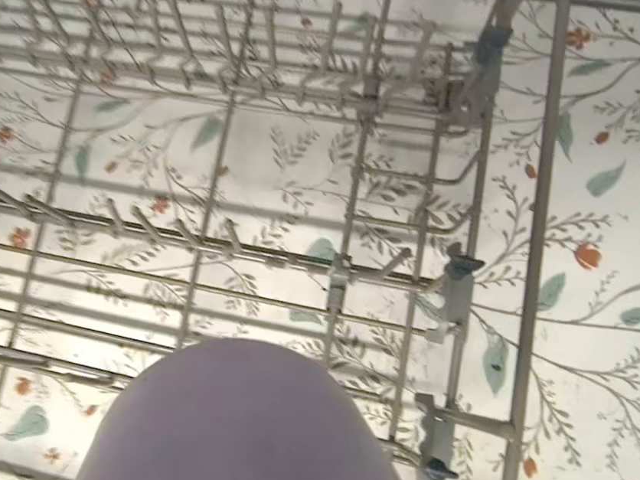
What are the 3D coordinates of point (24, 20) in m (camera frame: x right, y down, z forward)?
(-0.234, -0.162, 0.387)

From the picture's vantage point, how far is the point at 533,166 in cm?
37.3

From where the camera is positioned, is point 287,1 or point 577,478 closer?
point 577,478

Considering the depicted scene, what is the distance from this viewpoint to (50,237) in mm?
347

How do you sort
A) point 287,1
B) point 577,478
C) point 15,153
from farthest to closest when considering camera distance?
point 287,1, point 15,153, point 577,478

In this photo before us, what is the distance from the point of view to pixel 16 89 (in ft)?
1.22

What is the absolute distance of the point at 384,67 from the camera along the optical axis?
0.39 meters

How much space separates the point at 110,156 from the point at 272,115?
12.2 cm

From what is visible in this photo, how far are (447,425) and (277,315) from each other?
0.13 meters

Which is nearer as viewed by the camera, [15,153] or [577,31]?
[15,153]

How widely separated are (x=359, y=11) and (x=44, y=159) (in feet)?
0.84

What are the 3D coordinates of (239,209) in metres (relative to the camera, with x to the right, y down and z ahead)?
(-0.059, -0.020, 0.358)

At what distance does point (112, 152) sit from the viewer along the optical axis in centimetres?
36.4

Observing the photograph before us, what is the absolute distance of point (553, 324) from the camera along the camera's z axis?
34.9 cm

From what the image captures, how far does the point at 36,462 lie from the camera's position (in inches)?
12.25

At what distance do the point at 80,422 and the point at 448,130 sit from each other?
313 mm

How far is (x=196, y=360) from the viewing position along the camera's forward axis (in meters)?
0.11

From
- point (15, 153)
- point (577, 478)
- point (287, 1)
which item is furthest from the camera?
point (287, 1)

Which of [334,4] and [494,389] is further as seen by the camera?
[334,4]

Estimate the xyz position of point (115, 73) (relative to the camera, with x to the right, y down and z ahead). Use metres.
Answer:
(-0.155, -0.117, 0.376)

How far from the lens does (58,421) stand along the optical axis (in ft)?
1.04

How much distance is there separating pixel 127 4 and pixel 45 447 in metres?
0.31

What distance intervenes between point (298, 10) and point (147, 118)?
5.25 inches
